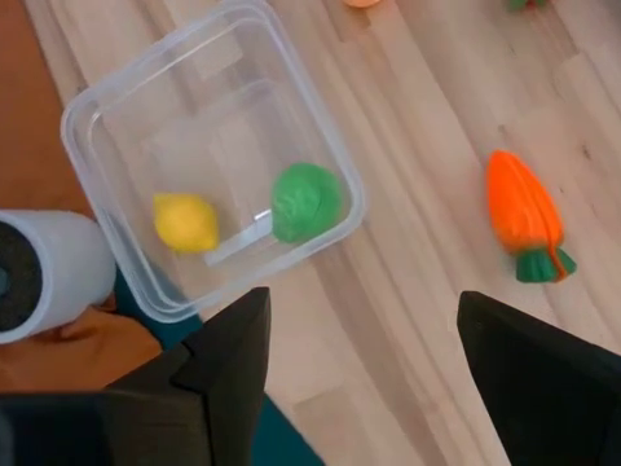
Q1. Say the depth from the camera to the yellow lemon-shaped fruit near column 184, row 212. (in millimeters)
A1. I'd estimate 301 mm.

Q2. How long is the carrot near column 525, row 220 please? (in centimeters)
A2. Maybe 9.1 cm.

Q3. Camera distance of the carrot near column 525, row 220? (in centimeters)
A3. About 27.0 cm.

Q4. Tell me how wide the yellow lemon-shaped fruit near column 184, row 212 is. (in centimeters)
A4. Best guess: 4.3 cm.

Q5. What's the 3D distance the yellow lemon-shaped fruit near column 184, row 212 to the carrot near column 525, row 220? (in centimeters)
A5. Close to 23.1 cm.

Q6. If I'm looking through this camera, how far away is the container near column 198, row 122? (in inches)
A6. About 13.5 in from the camera.

